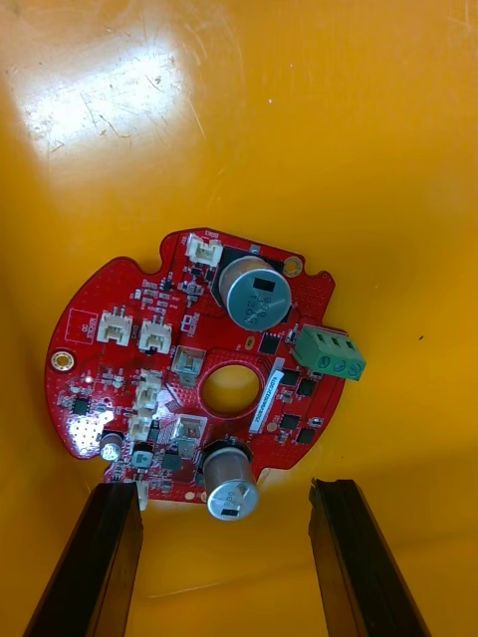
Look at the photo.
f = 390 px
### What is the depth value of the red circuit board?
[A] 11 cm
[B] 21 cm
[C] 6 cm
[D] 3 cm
[A] 11 cm

